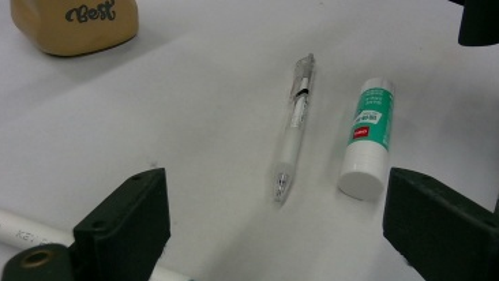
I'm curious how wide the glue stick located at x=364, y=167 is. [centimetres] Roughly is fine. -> 2 cm
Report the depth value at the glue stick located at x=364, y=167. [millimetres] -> 165 mm
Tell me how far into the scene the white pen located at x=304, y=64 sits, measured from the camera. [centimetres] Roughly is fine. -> 24 cm
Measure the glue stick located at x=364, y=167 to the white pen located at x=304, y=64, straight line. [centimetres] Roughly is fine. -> 11 cm
